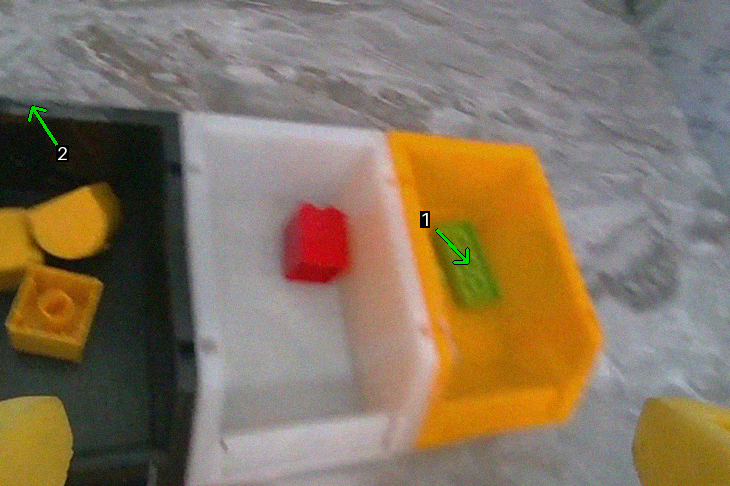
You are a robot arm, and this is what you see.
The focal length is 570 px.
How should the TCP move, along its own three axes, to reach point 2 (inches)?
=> left: 5.8 inches, up: 0.2 inches, forward: 7.4 inches
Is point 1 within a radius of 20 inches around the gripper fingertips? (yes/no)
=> yes
